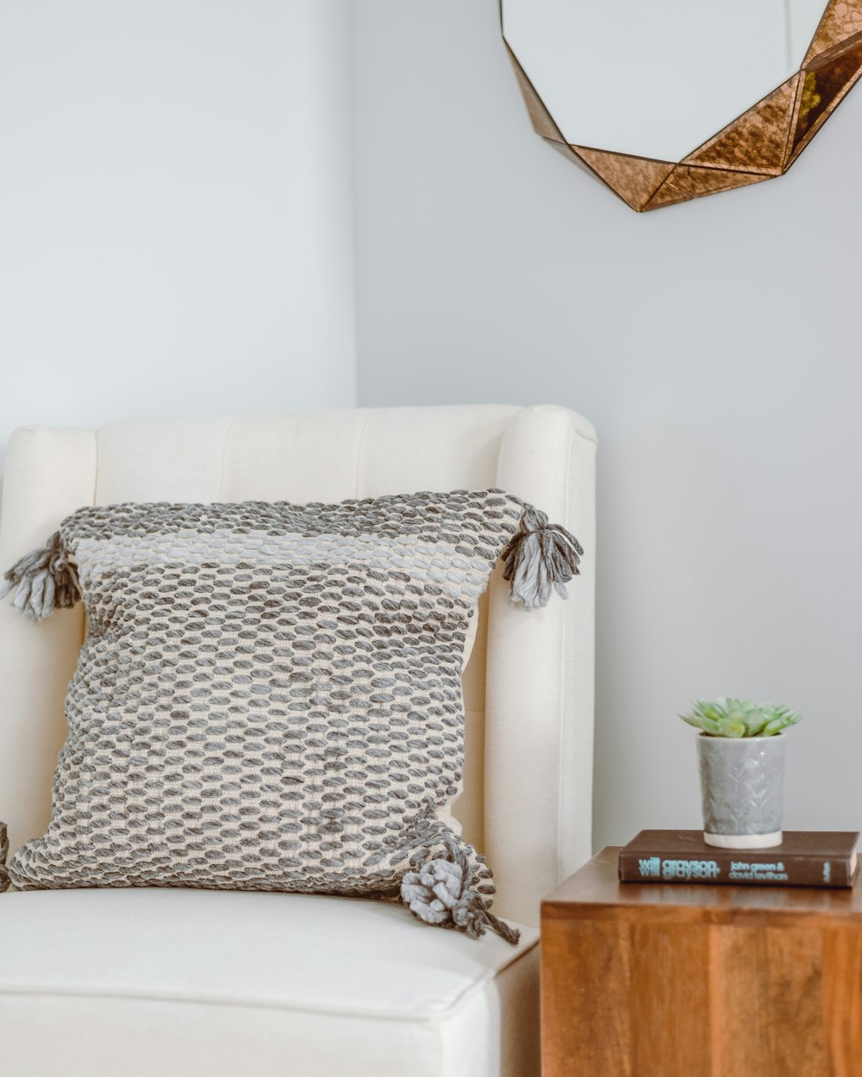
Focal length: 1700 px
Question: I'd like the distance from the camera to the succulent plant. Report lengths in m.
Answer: I'd say 1.50 m.

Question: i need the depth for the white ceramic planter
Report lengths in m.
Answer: I'd say 1.48 m.

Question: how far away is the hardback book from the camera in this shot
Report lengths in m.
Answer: Depth: 1.43 m.

